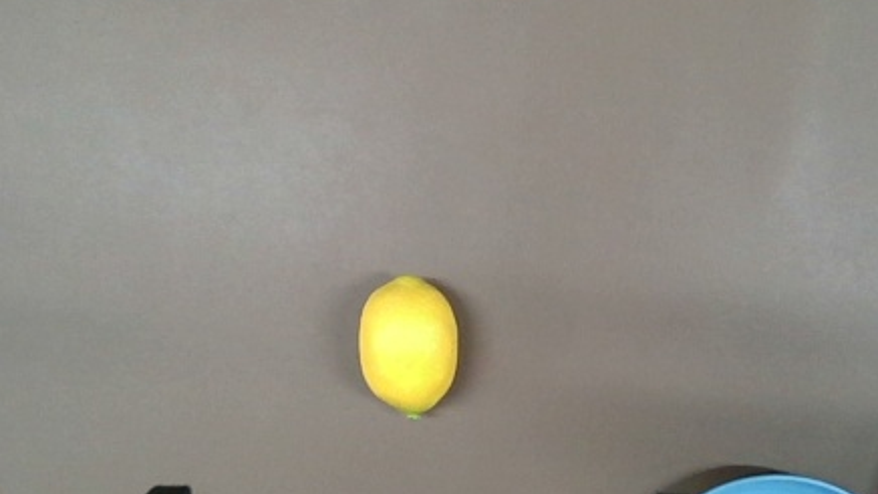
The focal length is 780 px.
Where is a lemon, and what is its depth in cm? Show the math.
Position in the image: (407, 319)
Endpoints: (407, 277), (407, 414)
Size in the image = 414 - 277 = 137 px
True size: about 8.8 cm
Distance from the camera = focal length * true size / size in the image = 780 * 8.8 / 137 = 50.1 cm
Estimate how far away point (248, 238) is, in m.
0.541
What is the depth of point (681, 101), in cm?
53.7
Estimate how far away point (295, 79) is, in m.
0.542
